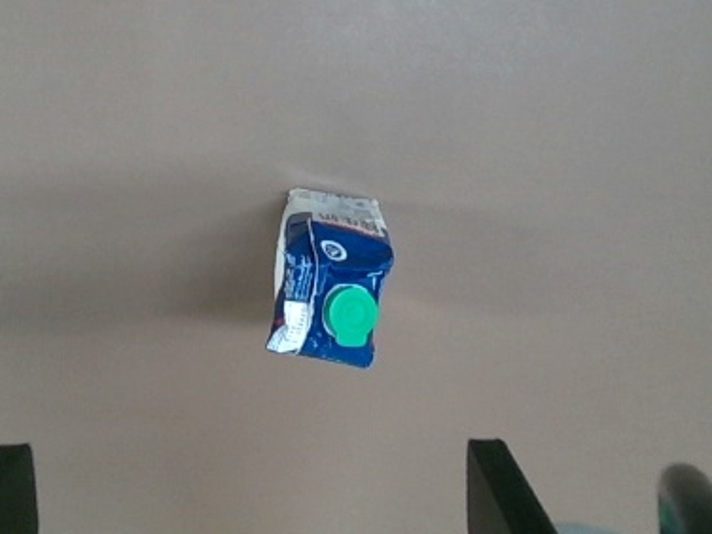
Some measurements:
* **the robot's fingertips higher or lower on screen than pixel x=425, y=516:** Higher.
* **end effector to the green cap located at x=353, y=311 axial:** 26 centimeters.
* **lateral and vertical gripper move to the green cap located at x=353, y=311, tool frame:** Right by 4 centimeters / down by 4 centimeters.
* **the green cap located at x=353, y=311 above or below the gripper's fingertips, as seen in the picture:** Above.
